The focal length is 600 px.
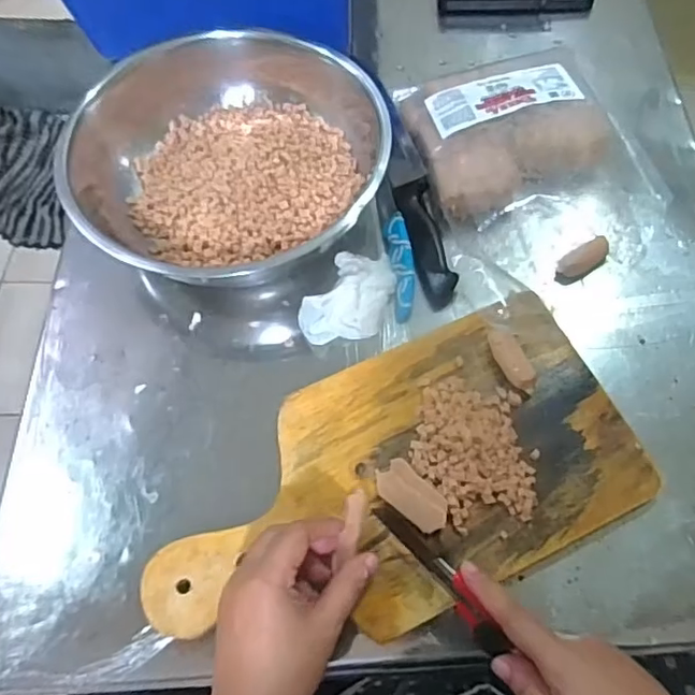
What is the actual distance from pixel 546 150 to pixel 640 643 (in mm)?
393

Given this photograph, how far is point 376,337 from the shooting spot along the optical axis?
19.83 inches

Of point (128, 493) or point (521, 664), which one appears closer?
point (521, 664)

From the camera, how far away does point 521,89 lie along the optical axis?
0.532 metres

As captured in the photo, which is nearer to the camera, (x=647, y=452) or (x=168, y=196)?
(x=647, y=452)

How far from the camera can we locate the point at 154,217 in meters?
0.559

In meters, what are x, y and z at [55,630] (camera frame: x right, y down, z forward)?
(-0.187, 0.184, 0.438)

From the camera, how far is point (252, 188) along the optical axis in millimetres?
527

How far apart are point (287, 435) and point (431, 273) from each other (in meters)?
0.176

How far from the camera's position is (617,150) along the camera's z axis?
499 millimetres

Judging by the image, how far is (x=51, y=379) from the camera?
0.511 meters

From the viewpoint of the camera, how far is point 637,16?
63.0cm

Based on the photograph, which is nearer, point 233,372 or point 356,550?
point 356,550

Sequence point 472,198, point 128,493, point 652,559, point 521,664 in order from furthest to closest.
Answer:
1. point 472,198
2. point 128,493
3. point 652,559
4. point 521,664

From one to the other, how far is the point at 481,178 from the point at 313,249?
163mm

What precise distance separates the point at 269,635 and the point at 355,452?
5.51 inches

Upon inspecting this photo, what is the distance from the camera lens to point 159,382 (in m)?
0.505

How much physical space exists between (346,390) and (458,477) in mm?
108

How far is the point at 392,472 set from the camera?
427mm

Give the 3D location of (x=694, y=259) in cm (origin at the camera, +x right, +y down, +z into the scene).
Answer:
(30.9, -7.9, 49.0)

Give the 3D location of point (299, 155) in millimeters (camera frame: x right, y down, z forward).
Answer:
(-39, -178, 550)

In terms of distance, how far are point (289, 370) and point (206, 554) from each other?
150 mm

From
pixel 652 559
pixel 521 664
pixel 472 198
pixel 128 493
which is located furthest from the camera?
pixel 472 198
